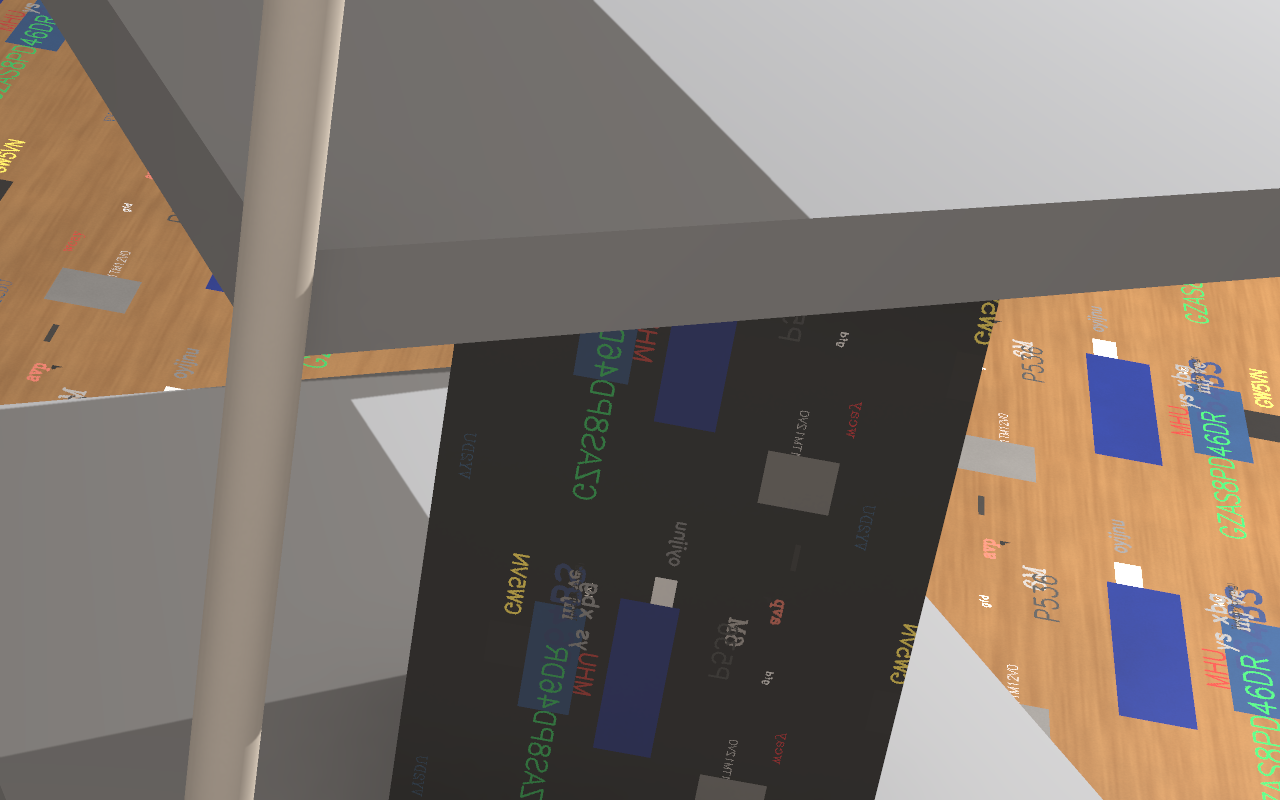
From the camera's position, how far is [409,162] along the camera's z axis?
0.422m

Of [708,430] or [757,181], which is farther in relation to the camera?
[708,430]

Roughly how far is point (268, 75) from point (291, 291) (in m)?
0.032

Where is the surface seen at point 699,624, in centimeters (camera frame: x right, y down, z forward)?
(1.1, 4.3, 54.0)

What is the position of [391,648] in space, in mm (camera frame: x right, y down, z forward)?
(-55, 55, 636)

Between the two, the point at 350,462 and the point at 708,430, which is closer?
the point at 708,430

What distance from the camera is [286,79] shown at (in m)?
0.373

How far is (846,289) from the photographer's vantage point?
0.438m

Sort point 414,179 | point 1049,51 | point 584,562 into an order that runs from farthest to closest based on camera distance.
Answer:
point 584,562
point 1049,51
point 414,179

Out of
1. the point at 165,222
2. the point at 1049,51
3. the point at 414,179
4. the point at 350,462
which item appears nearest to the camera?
the point at 414,179

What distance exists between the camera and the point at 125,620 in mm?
630

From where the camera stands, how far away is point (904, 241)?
1.436 feet

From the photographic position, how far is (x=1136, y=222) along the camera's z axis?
456 mm

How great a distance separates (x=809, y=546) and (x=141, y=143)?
153 millimetres

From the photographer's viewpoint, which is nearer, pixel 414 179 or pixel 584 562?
pixel 414 179

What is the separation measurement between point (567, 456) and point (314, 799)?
10.9 centimetres

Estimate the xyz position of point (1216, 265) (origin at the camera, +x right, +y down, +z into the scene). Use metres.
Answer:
(0.095, -0.022, 0.469)

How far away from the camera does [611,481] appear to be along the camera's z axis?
0.527 meters

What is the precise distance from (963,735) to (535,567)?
0.147 metres

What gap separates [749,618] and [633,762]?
4.1 cm

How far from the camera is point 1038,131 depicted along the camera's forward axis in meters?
0.470

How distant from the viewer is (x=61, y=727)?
59.4cm

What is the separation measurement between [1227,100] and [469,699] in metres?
0.184
